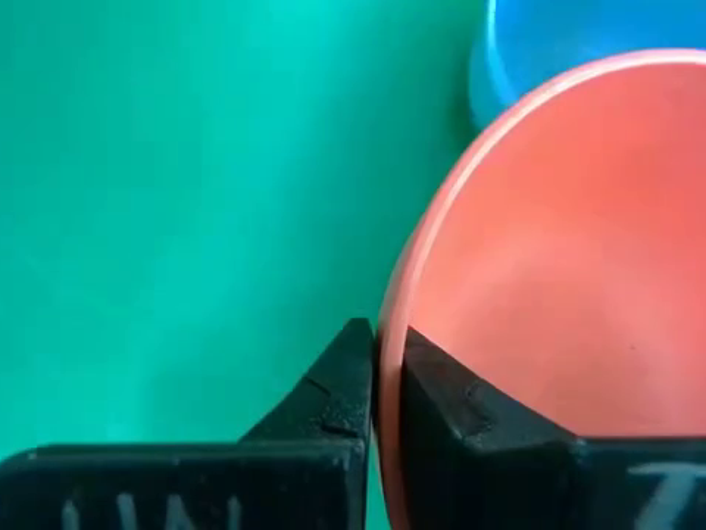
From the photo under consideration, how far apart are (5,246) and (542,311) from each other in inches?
8.72

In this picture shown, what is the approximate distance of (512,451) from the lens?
0.049 m

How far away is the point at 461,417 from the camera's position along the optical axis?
0.065 meters

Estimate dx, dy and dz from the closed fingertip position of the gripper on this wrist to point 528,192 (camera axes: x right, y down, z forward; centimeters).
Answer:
(3.8, -3.8, 1.8)

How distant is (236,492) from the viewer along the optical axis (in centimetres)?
3.4

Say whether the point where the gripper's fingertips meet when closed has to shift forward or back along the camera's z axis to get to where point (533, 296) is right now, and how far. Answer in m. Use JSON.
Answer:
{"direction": "forward", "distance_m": 0.030}

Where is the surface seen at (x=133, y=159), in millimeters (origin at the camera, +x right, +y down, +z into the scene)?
(-105, -50, 225)

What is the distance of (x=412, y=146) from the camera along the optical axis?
0.846 ft

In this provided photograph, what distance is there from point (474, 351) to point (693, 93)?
3.29 inches

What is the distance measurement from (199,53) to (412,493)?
0.232 meters

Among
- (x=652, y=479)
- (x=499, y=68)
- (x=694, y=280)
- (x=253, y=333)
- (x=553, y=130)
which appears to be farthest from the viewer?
(x=253, y=333)

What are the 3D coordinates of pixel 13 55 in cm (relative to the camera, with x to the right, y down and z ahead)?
(-16.0, -9.9, 21.9)

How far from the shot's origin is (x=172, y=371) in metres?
0.216

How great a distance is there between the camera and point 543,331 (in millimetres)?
141

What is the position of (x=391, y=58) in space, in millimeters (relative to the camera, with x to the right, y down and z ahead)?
(21, -114, 262)

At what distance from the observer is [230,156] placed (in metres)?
0.235

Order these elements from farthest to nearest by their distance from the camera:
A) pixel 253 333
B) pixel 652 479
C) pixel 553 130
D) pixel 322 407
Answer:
pixel 253 333
pixel 553 130
pixel 322 407
pixel 652 479

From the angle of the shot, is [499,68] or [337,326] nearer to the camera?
[499,68]

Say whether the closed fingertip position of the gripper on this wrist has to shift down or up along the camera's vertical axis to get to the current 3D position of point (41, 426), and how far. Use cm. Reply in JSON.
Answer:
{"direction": "down", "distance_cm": 5.1}

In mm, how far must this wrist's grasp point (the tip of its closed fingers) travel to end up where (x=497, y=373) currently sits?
45

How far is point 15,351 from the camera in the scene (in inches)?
7.98

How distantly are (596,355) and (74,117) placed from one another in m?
0.240

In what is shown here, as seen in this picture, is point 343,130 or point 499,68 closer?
point 499,68

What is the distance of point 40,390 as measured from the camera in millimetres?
203

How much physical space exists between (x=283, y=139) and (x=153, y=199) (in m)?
0.070

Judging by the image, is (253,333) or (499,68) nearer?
(499,68)

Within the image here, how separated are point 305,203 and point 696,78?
0.166 meters
